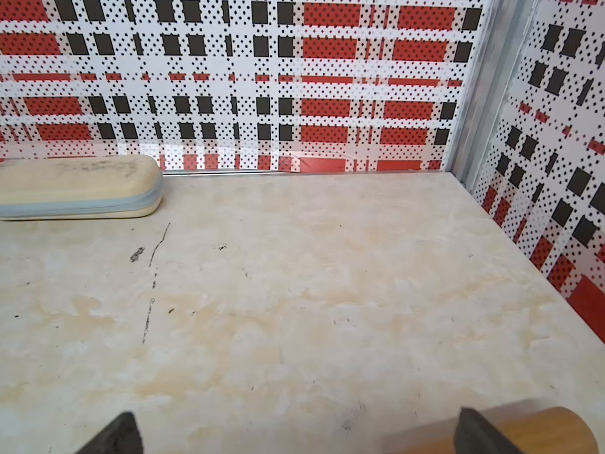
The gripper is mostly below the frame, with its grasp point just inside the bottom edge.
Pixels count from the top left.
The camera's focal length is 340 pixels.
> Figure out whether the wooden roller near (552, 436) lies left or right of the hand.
Right.
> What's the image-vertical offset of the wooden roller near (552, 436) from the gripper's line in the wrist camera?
0.072 m down.
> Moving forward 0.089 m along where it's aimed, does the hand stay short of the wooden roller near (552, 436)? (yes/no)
No.
